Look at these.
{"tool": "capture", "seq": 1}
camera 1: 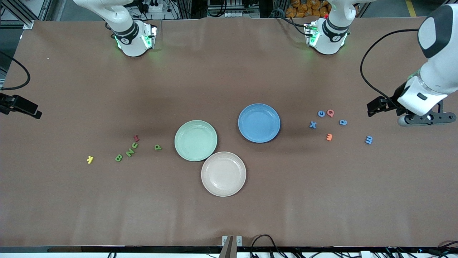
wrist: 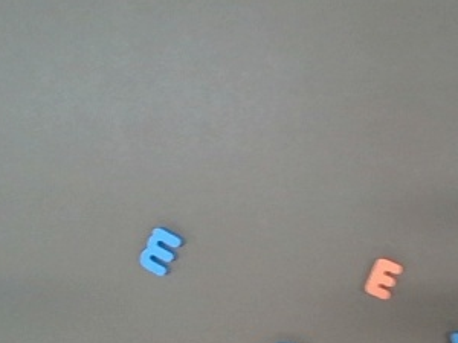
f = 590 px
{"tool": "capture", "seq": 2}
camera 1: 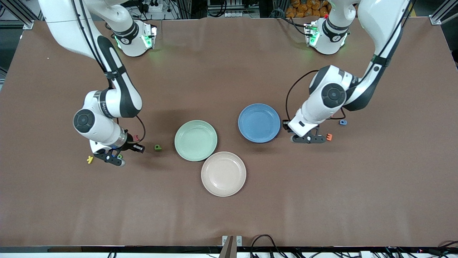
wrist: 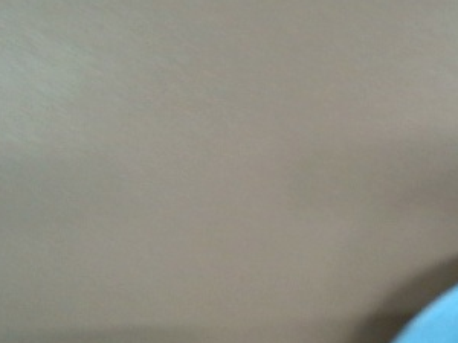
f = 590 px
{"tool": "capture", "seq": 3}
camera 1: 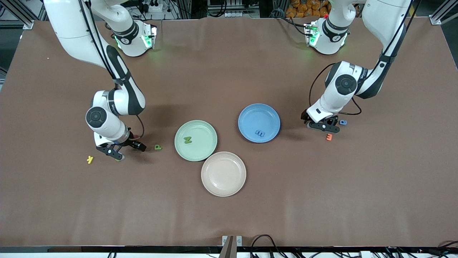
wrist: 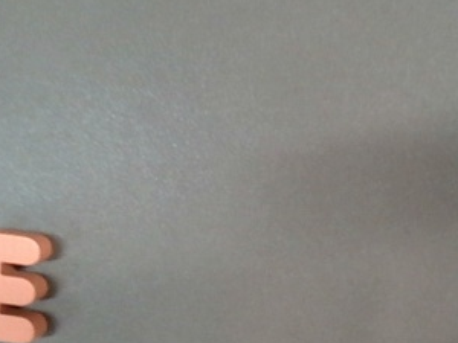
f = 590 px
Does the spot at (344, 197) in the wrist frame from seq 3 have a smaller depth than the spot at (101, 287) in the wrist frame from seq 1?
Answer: yes
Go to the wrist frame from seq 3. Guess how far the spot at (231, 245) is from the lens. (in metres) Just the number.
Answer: 0.171
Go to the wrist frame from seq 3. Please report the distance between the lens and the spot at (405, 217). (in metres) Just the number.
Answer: 0.161
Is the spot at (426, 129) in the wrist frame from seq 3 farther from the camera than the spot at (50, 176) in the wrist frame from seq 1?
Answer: no
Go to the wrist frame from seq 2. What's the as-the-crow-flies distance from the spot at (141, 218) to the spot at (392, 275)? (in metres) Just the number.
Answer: 0.113
